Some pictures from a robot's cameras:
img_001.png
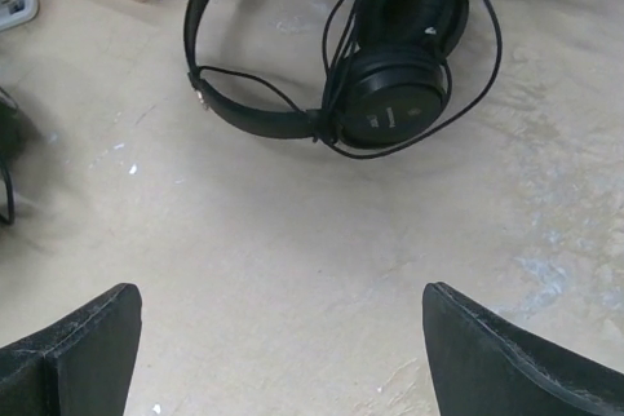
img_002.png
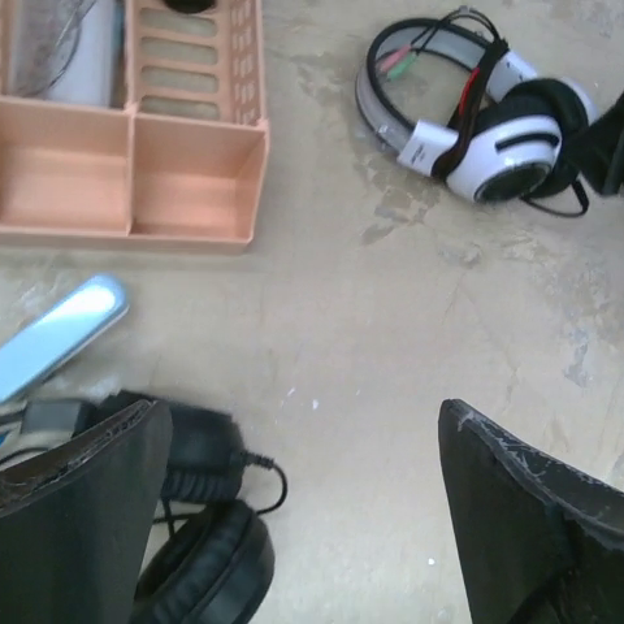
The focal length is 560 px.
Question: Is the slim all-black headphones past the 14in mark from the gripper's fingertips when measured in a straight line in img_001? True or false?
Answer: false

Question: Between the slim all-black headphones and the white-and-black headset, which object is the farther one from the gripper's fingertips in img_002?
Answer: the white-and-black headset

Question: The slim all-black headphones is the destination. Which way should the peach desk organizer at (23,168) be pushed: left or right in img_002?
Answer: right

